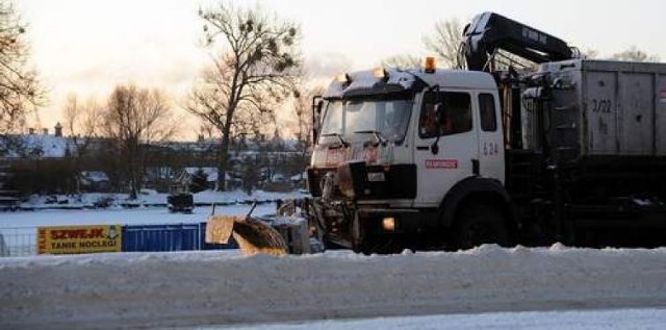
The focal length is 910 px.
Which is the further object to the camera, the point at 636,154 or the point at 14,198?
the point at 14,198

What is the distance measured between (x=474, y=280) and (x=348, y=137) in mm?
3566

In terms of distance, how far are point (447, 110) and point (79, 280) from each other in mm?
5839

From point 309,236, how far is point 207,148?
63117mm

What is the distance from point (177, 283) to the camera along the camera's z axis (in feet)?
31.0

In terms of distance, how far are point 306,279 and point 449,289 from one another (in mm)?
1615

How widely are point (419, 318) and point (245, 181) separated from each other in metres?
65.9

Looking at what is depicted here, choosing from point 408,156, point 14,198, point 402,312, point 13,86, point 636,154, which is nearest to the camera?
point 402,312

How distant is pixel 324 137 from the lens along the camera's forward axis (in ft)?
44.6

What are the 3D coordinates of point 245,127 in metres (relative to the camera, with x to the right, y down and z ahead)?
(-6.31, -2.69, 65.62)

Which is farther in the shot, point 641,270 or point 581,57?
point 581,57

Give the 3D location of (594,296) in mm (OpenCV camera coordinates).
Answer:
(3013, 1509, 10523)

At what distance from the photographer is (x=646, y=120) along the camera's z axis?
49.2 ft

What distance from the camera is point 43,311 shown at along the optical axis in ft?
29.2

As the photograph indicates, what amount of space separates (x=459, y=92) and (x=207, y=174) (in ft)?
206

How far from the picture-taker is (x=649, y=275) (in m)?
11.0

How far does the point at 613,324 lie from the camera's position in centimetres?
884

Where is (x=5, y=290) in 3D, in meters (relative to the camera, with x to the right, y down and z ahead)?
(-3.21, 1.23, 8.96)

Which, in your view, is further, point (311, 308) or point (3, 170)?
point (3, 170)

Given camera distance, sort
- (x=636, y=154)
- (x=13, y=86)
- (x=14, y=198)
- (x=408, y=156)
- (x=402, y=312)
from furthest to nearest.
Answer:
(x=14, y=198), (x=13, y=86), (x=636, y=154), (x=408, y=156), (x=402, y=312)

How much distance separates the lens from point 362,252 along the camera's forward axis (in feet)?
41.7

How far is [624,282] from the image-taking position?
10844mm

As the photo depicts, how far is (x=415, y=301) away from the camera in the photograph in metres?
9.94
